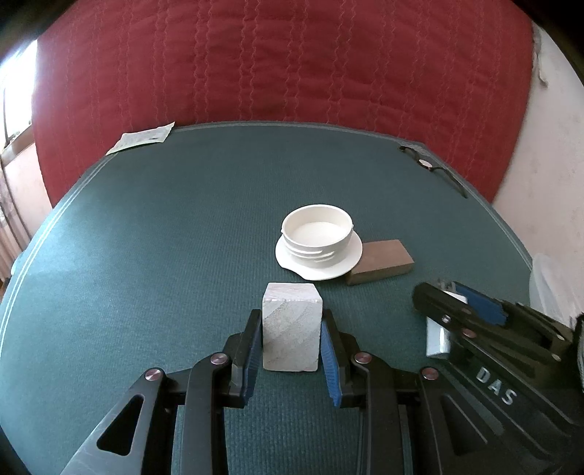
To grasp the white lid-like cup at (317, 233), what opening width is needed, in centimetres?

About 4.5 centimeters

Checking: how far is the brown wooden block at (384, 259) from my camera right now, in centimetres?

About 16.1 centimeters

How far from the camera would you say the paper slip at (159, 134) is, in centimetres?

About 34.9 centimeters

